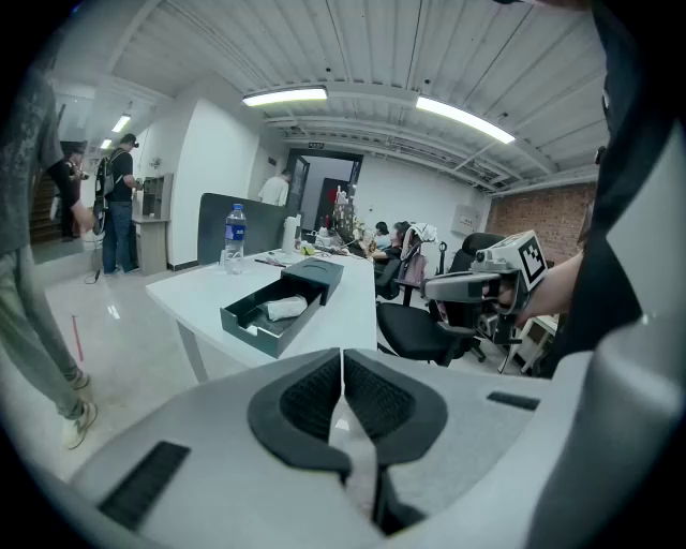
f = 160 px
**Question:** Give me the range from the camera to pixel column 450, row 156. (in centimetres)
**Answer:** The camera is 242.2 cm from pixel column 450, row 156.

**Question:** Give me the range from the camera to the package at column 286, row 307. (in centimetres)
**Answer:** The camera is 35.0 cm from the package at column 286, row 307.

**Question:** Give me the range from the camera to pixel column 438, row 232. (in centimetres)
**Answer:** The camera is 340.5 cm from pixel column 438, row 232.

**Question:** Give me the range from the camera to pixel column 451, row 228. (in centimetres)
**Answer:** The camera is 331.2 cm from pixel column 451, row 228.

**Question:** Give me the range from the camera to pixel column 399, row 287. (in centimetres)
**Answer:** The camera is 163.9 cm from pixel column 399, row 287.

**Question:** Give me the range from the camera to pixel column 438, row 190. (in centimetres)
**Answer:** The camera is 316.4 cm from pixel column 438, row 190.

